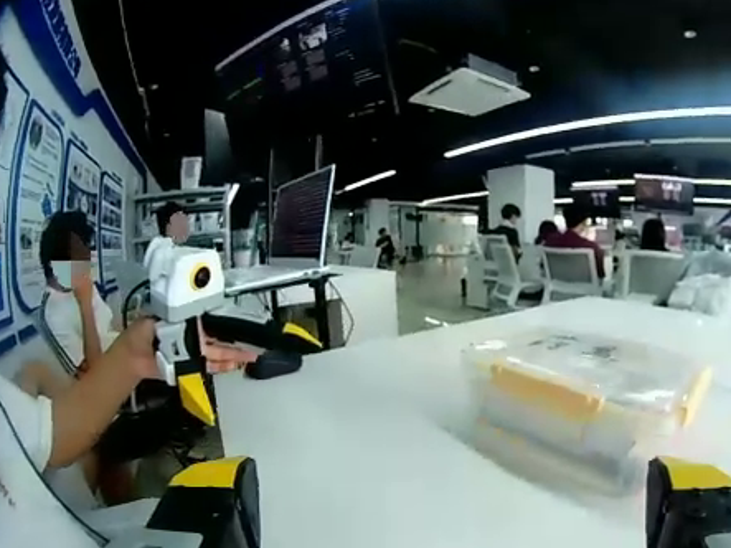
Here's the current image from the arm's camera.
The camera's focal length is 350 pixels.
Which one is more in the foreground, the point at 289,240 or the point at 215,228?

The point at 289,240.

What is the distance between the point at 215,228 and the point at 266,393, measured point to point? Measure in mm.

4790 mm.

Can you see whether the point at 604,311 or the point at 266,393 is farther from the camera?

The point at 604,311.

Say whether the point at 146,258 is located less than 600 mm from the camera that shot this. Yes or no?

Yes.

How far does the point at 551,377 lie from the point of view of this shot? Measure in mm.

248 mm.

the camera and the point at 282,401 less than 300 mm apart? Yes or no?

No.

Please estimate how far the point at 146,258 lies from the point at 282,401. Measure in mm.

264 mm.

